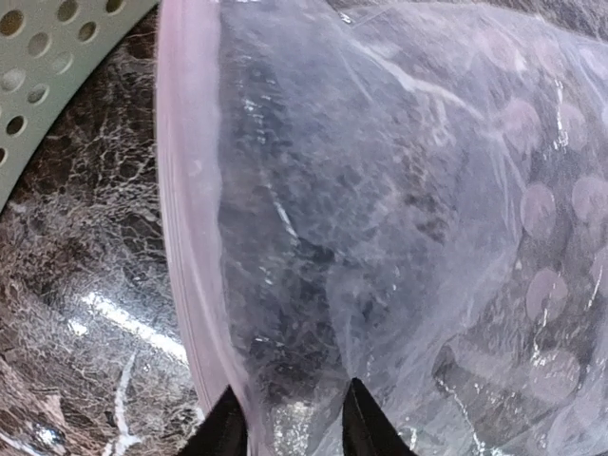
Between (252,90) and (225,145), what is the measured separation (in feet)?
0.078

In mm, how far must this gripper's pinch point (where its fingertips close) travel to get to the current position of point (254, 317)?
32

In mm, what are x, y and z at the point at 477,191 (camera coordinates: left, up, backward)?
(-75, 15, -119)

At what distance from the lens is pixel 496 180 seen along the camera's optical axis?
4.71 inches

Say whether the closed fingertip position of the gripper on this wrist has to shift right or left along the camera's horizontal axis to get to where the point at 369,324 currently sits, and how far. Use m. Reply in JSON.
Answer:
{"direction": "right", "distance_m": 0.027}

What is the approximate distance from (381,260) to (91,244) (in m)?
0.112

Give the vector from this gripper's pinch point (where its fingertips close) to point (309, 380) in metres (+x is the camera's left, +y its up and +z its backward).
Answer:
(-0.005, -0.006, -0.021)

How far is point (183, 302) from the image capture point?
0.370 ft

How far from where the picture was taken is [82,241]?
0.111 m

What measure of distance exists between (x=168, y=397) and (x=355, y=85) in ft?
0.475

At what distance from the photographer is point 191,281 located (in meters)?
0.113

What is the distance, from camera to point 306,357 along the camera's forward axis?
0.377ft

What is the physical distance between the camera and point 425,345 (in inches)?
4.61

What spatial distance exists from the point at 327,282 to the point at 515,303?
0.288 ft

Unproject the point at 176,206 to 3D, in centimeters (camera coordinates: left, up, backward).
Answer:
(4.3, 0.8, -11.3)

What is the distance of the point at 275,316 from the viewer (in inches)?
4.50

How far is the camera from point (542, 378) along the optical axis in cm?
12.0

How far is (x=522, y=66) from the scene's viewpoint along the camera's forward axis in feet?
0.397

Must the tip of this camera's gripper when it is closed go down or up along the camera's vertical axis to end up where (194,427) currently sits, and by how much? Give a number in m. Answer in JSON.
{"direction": "down", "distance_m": 0.030}

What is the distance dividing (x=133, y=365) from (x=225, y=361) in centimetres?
3.9

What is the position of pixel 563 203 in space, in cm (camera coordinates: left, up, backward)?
(-13.2, 1.2, -12.2)

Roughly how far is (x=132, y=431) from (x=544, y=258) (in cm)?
20.3
